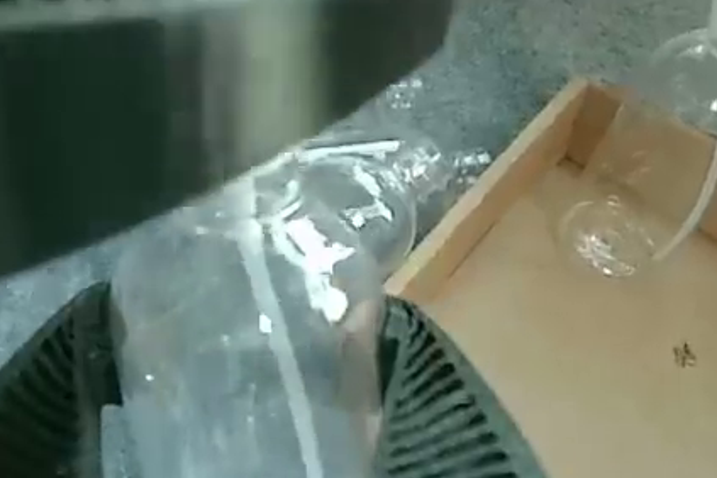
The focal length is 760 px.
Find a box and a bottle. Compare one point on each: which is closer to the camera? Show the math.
Box: at (644, 385), depth ≈ 25.4 cm
Bottle: at (248, 305), depth ≈ 10.2 cm
Compare the depths: 10.2 < 25.4
Closer to the camera: bottle
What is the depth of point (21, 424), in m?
0.087
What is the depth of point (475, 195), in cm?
25.2
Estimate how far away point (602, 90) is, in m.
0.291
